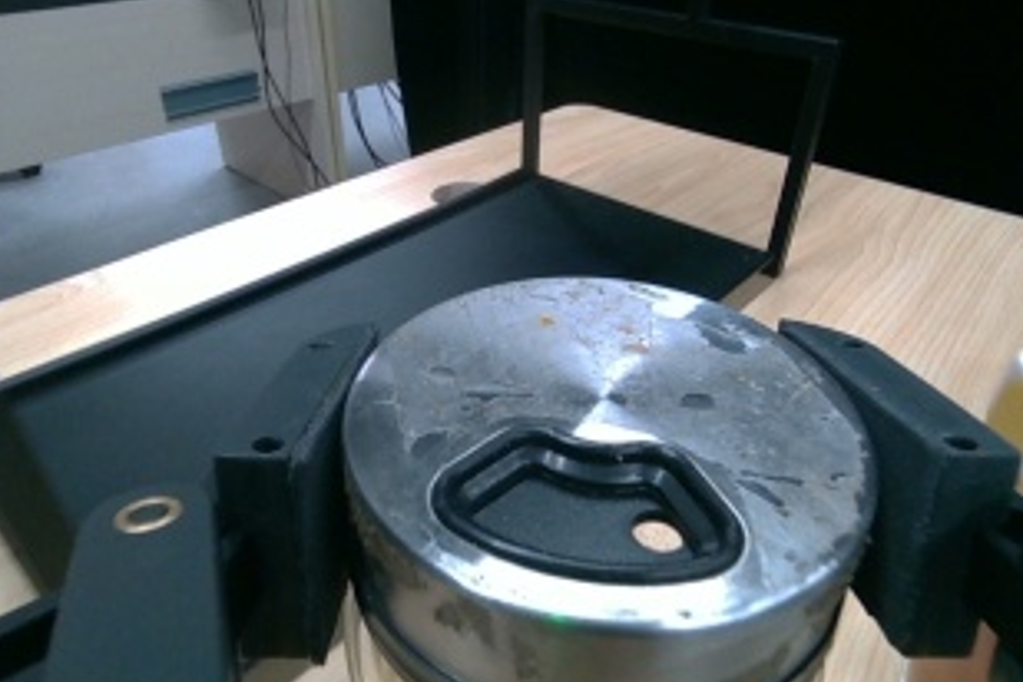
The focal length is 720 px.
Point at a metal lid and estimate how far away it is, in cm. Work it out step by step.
Pixel: (610, 451)
Endpoints: (352, 501), (872, 501)
Size in the image = 872 - 352 = 520 px
True size: about 5.0 cm
Depth = focal length * true size / size in the image = 720 * 5.0 / 520 = 6.9 cm
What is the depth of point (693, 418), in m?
0.079
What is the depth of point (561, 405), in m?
0.080
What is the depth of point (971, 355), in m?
0.390
